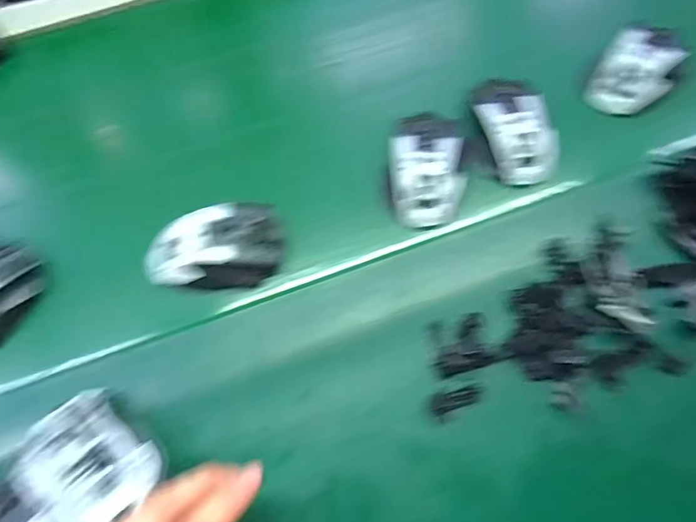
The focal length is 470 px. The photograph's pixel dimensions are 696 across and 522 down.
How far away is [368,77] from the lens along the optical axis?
0.837 m

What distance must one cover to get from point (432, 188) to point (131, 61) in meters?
0.597

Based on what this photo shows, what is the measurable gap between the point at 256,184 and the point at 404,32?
1.308ft

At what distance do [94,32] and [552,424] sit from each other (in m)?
0.790

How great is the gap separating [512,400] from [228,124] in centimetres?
70.6

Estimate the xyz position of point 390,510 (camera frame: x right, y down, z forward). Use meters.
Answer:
(0.033, 0.188, 0.355)

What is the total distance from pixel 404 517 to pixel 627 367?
20.7 centimetres

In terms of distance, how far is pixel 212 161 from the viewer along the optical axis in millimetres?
883

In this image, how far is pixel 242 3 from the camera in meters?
0.777

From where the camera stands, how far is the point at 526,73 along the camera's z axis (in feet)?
3.657

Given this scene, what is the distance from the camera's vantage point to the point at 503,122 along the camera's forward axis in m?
0.421

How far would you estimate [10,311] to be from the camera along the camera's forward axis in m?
0.422

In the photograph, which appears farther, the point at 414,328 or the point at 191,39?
the point at 191,39

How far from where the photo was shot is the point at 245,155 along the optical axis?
35.38 inches

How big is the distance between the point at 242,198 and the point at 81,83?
30.9 centimetres

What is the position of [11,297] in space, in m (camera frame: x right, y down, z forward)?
(-0.288, 0.032, 0.423)

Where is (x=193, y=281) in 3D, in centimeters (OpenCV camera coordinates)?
(-13.1, 1.7, 41.3)

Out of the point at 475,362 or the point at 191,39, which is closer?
the point at 475,362

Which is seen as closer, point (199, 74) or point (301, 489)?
point (301, 489)

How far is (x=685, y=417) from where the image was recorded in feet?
1.175

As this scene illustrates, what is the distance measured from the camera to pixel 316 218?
947mm
